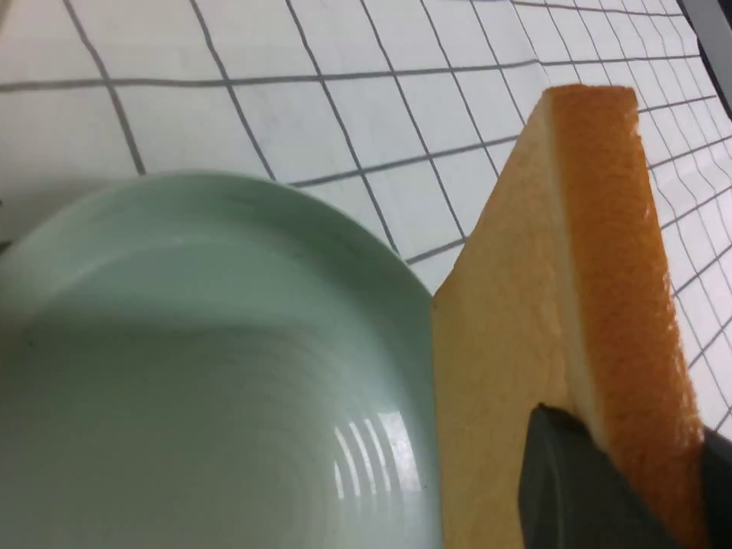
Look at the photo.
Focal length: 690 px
Q: If I'm looking through this camera, how far away is the point at (302,252)? No need to be exact. Answer in a sentence.
A: The z-distance from the camera to the point at (302,252) is 23 centimeters.
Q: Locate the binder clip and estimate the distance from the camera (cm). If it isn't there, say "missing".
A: missing
Q: Find a slice. Give the pixel, then the depth in cm. If it isn't there, say "missing".
A: (530,305), 12 centimeters
Q: What's the z-distance of the point at (508,342) from the camera? No need to be exact. Answer in a sentence.
A: The distance between the camera and the point at (508,342) comes out to 13 centimeters.
Q: I'd like the distance from the camera to the plate at (149,344). No need to be exact. Answer in a sentence. If it isn't there, say "missing".
A: Judging by eye, the plate at (149,344) is 18 centimeters from the camera.
